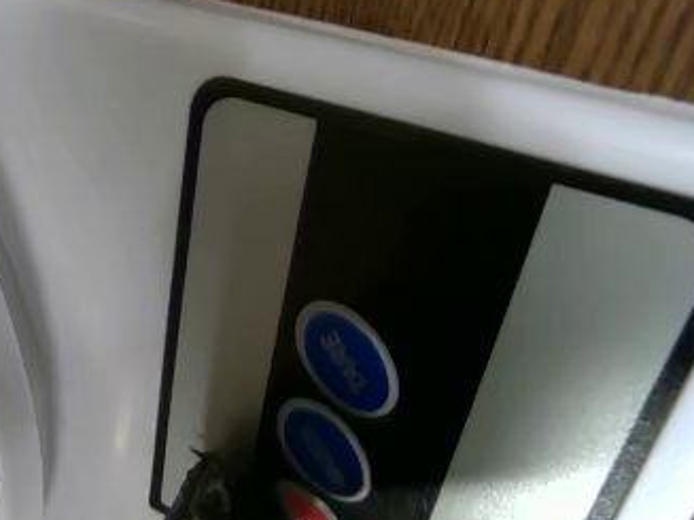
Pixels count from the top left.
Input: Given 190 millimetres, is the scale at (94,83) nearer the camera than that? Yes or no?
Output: Yes
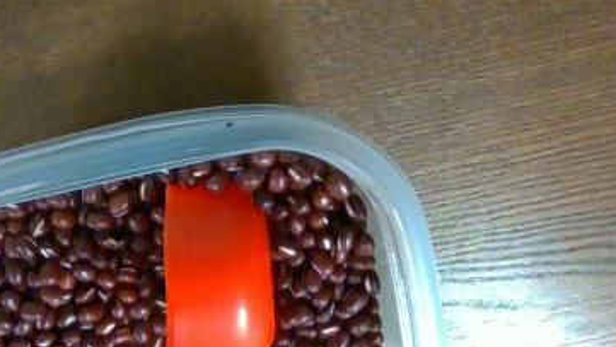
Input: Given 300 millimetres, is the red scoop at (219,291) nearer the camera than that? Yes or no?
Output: Yes
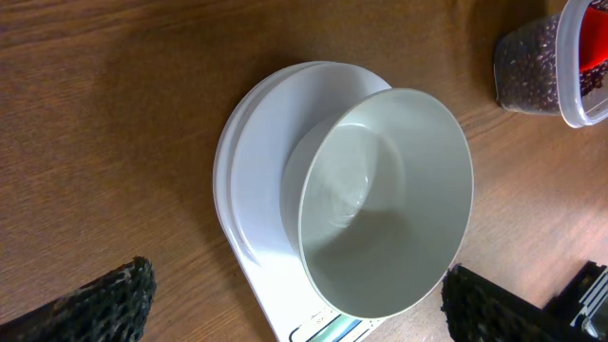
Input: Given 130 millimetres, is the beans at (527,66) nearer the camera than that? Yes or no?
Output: No
